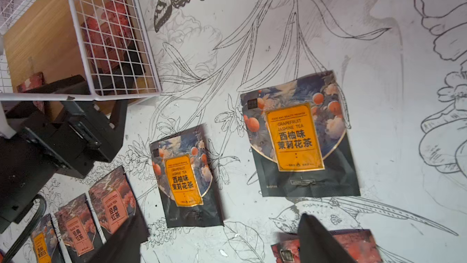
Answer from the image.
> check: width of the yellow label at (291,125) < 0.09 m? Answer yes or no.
yes
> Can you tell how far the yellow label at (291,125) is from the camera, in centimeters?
19.5
